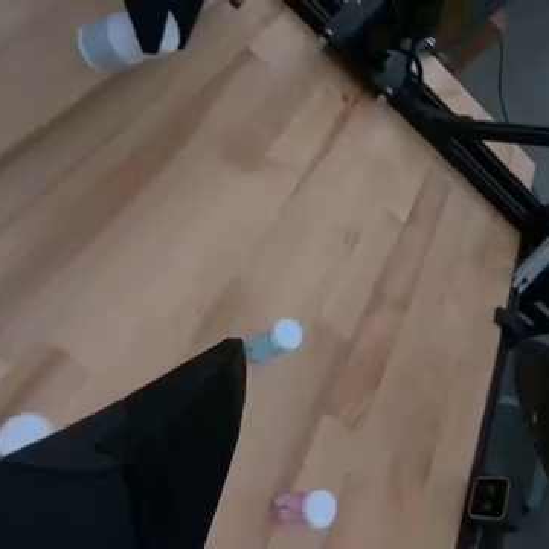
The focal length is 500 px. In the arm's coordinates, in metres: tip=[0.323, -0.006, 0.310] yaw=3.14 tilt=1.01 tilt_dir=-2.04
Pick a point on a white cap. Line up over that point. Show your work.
White cap: at (319, 505)
Going straight down, the gripper lands at: (89, 493)
Offset right in the picture ≈ 0.147 m
Offset up in the picture ≈ -0.005 m
Picture right, in the arm's axes = (cos(yaw), sin(yaw)) = (cos(3.14), sin(3.14)) = (-1.000, 0.002)
Picture up, in the arm's axes = (-sin(yaw), cos(yaw)) = (-0.002, -1.000)
Move = offset right * picture right + offset up * picture up = 0.147 * (-1.000, 0.002) + (-0.005) * (-0.002, -1.000) = (-0.147, 0.005) m
Target = tip + move = (0.323, -0.006) + (-0.147, 0.005) = (0.176, -0.001) m
Length of the move = sqrt((-0.147)^2 + 0.005^2) = 0.147 m
Already lined up (within 0.02 m)? 0.147 >= 0.02, so no
